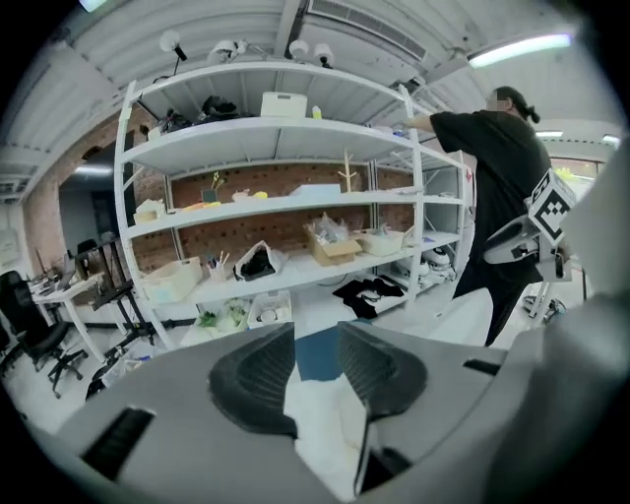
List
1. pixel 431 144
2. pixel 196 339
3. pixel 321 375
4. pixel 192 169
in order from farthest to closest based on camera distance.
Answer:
pixel 431 144 → pixel 192 169 → pixel 196 339 → pixel 321 375

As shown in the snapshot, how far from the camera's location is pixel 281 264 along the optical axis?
940 millimetres

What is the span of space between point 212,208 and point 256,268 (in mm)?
409

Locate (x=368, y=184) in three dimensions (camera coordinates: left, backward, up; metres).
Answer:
(-0.575, -1.480, 0.729)

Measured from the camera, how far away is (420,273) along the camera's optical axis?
1.341m

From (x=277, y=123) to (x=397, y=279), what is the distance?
1.694m

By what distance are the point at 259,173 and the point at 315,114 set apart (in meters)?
0.669

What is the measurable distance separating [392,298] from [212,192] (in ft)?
4.981

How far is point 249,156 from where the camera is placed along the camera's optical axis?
38.28 inches

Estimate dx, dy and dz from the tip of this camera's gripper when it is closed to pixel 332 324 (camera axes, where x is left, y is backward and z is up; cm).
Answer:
(-11.1, -88.1, -46.5)

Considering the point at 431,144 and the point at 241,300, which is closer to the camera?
the point at 241,300

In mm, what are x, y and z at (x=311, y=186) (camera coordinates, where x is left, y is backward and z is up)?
(22, -777, 359)

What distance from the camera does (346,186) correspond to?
147.2cm

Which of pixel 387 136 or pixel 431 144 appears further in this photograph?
pixel 431 144

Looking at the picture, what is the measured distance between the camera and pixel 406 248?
1083 millimetres

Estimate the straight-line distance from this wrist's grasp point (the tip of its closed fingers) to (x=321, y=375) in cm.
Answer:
50.2

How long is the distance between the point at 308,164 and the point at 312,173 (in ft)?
0.304

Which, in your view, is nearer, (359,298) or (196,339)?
(196,339)

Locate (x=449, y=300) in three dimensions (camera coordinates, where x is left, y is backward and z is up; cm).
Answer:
(-140.5, -120.6, -51.6)

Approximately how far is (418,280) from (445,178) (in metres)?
1.376

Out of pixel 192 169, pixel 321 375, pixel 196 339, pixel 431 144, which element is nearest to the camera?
pixel 321 375

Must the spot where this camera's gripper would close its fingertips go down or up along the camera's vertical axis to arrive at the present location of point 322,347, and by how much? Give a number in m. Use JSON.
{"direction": "down", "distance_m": 0.343}

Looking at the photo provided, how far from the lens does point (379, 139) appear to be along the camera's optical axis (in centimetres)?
79.5

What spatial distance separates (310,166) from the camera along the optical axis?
1.302m

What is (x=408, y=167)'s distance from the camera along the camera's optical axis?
1.574 meters

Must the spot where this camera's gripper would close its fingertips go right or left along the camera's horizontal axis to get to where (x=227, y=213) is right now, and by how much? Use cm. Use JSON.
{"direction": "left", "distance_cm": 41.9}

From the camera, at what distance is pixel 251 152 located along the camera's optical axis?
913mm
